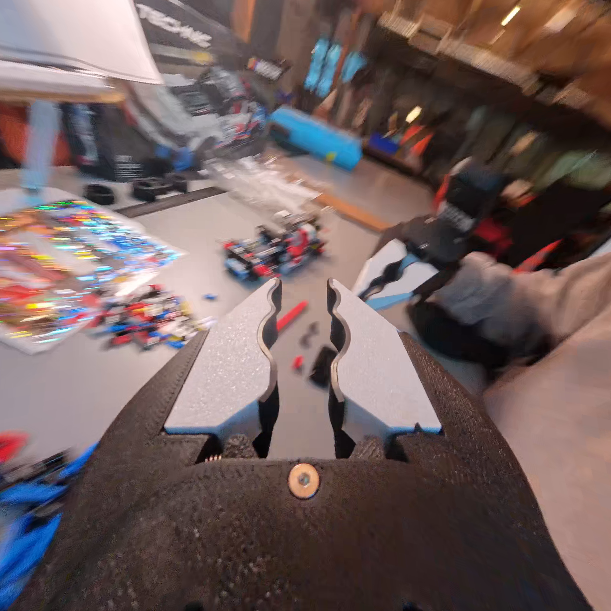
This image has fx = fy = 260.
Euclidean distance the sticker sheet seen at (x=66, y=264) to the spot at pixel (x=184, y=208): 9.2 in
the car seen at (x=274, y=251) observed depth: 15.4 in
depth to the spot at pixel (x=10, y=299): 9.1 in
